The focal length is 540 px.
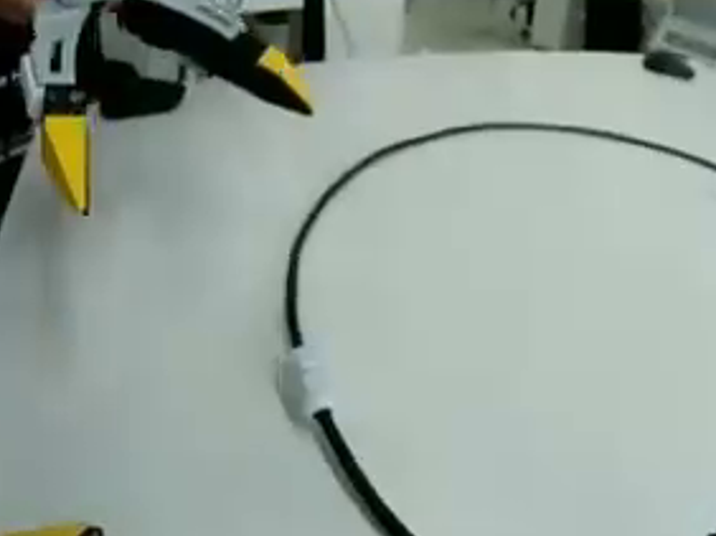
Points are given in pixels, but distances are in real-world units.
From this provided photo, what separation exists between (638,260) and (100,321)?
36.3 cm

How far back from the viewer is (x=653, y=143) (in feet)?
1.93

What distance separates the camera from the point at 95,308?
0.958ft

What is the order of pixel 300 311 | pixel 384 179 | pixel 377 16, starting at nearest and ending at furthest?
1. pixel 300 311
2. pixel 384 179
3. pixel 377 16

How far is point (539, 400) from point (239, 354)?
5.96 inches

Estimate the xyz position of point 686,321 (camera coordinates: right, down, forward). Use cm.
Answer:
(21.0, 3.4, 29.8)

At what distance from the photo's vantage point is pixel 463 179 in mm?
452

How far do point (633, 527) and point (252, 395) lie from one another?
0.18 meters

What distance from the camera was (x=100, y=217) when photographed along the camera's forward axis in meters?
0.38

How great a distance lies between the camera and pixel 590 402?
244 mm

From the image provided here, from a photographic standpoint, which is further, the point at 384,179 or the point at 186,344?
the point at 384,179

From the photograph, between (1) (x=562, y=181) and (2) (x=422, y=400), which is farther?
(1) (x=562, y=181)

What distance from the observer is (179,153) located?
1.605ft

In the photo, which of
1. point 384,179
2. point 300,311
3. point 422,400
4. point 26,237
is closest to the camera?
point 422,400

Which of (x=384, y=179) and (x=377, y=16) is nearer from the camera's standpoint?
(x=384, y=179)

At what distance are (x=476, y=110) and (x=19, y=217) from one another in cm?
51.3

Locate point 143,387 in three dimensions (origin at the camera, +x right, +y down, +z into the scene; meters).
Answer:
(-0.105, 0.058, 0.244)

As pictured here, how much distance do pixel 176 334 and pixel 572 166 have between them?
40.2 centimetres

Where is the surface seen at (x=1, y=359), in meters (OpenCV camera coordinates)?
(-0.201, 0.050, 0.251)

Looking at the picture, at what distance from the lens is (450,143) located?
0.53 metres

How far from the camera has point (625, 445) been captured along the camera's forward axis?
219 mm

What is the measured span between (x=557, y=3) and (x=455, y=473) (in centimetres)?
396.1

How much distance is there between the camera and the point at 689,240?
386 mm
